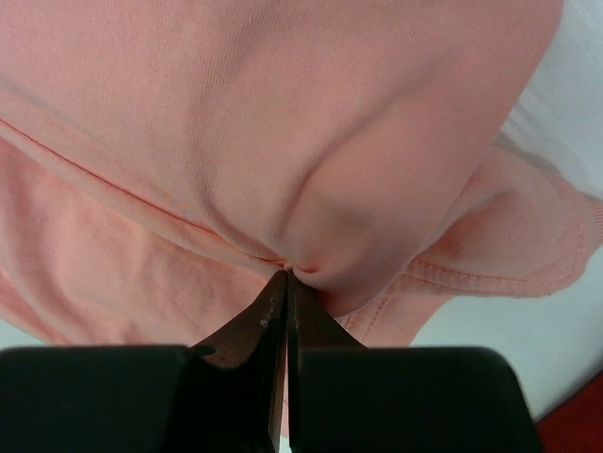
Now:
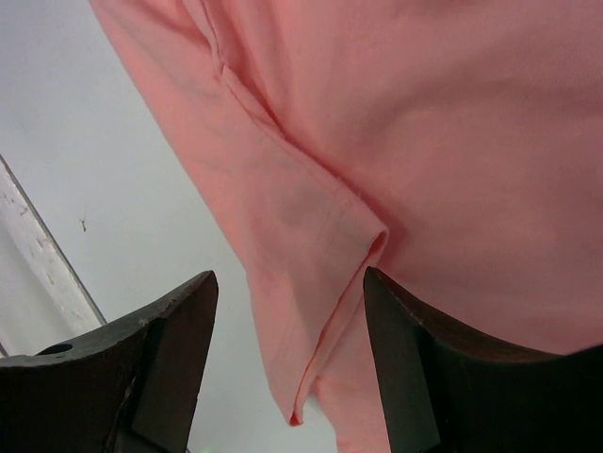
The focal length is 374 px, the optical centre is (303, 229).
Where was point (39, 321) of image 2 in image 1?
out of view
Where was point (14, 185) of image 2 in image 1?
out of view
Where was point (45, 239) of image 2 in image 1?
out of view
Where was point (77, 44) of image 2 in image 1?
out of view
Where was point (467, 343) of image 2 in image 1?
on the gripper
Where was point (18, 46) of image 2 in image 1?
out of view
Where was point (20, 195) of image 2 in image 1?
out of view
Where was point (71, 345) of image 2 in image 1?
on the gripper
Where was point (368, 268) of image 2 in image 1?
moved
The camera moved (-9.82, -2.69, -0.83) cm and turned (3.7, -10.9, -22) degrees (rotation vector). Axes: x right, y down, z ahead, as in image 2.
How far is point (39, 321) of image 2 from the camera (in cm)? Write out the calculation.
Match in image 1: out of view, so can't triangulate
Depth ≈ 52.8 cm
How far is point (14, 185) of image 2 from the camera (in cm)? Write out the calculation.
Match in image 1: out of view, so can't triangulate
Depth ≈ 38.6 cm
